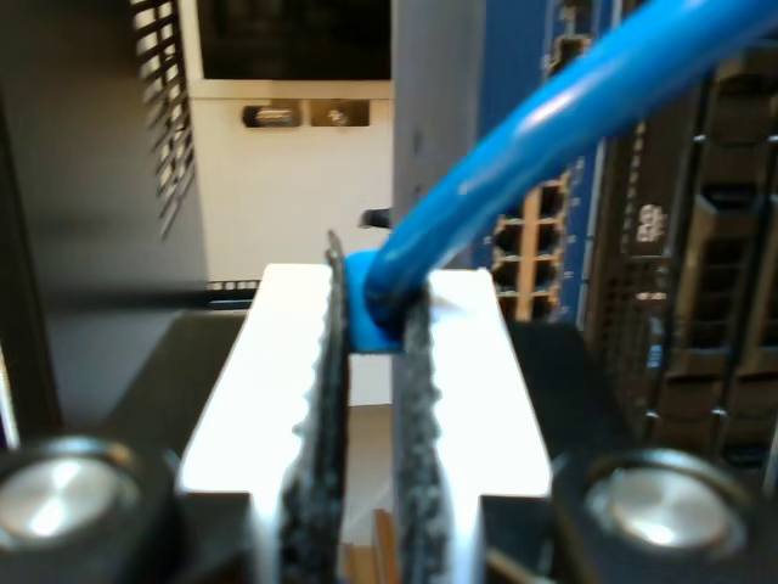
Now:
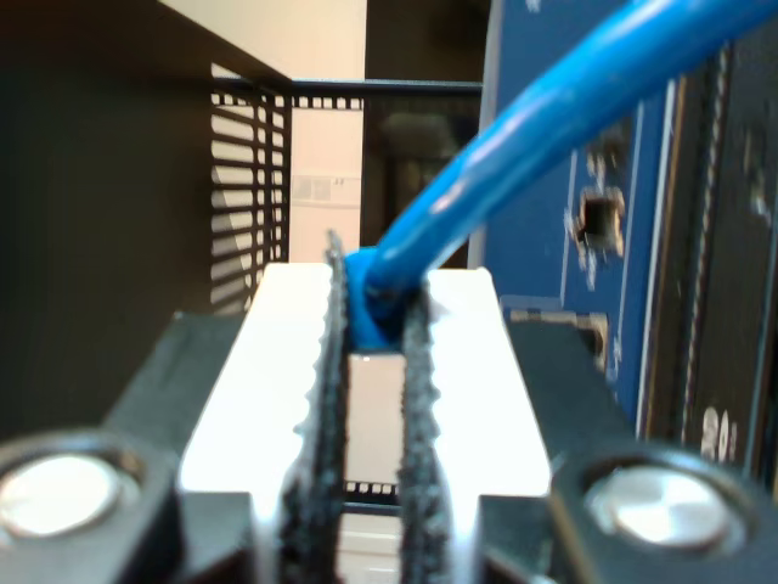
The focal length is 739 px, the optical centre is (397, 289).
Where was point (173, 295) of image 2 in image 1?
[110, 141]
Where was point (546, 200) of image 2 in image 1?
[515, 63]
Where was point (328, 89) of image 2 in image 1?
out of view
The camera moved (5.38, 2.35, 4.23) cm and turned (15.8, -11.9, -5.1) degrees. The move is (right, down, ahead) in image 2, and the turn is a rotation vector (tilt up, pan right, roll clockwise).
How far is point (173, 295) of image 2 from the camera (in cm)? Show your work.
Match in image 1: (110, 141)
Lens distortion: small
Without the rotation = (110, 141) rotated by (-15.8, 11.9, 5.1) degrees = (284, 333)
Parallax in x = 284 − 173 = 111 px
Pixels from centre = 284 − 397 = -113 px
Depth = (focal length × move right − pixels from centre × move ahead) ÷ parallax = (739 × 5.38 − (-113) × 4.23) ÷ 111 = (3975.82 − (-477.99)) ÷ 111 = 4453.81 ÷ 111 = 40.1 cm
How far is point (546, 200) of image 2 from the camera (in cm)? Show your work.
Match in image 1: (515, 63)
Lens distortion: small
Without the rotation = (515, 63) rotated by (-15.8, 11.9, 5.1) degrees = (683, 286)
Parallax in x = 683 − 546 = 137 px
Pixels from centre = 683 − 397 = 286 px
Depth = (focal length × move right − pixels from centre × move ahead) ÷ parallax = (739 × 5.38 − 286 × 4.23) ÷ 137 = (3975.82 − 1209.78) ÷ 137 = 2766.04 ÷ 137 = 20.2 cm
